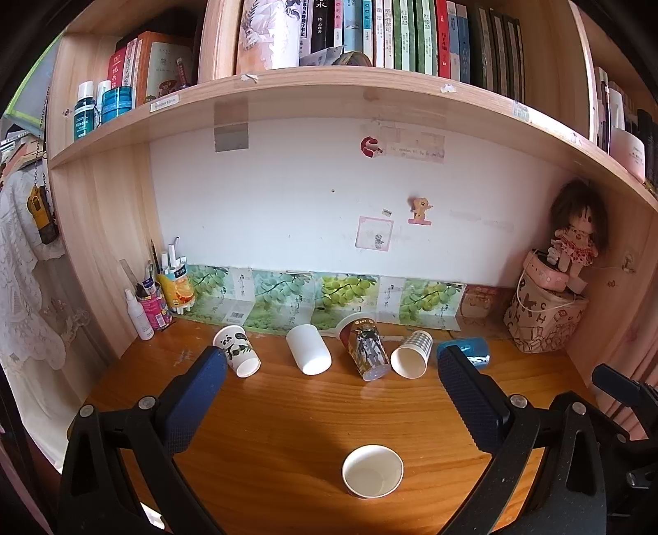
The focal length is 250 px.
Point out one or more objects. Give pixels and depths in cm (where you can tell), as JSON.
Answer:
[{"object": "blue cup", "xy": [469, 350]}, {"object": "wooden desk", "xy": [309, 412], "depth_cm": 38.3}, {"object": "checked cup", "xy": [412, 354], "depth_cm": 44.0}, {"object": "white paper cup", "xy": [372, 470], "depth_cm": 28.2}, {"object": "panda cup", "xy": [237, 351], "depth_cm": 42.3}, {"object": "plain white cup", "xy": [309, 349], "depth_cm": 44.5}]

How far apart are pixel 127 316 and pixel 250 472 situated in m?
0.446

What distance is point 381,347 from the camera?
0.440 metres

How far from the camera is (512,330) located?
0.525 meters

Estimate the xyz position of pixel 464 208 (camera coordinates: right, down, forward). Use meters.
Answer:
(0.286, -0.142, 0.472)

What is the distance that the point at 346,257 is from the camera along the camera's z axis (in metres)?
0.559

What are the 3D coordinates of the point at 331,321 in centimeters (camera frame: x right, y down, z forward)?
(0.3, 11.0, 59.1)

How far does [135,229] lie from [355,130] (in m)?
0.540

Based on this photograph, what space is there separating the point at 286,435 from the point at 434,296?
1.479ft

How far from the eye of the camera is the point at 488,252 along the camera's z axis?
511mm

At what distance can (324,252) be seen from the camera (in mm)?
558

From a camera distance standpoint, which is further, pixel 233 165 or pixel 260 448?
pixel 233 165

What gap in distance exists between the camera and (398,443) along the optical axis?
1.074 feet

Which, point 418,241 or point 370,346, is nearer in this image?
point 370,346

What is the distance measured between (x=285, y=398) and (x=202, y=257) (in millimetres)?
410

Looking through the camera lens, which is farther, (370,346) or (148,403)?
(370,346)

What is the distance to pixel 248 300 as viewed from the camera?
2.121 ft

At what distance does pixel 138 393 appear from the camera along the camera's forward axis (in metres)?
0.356
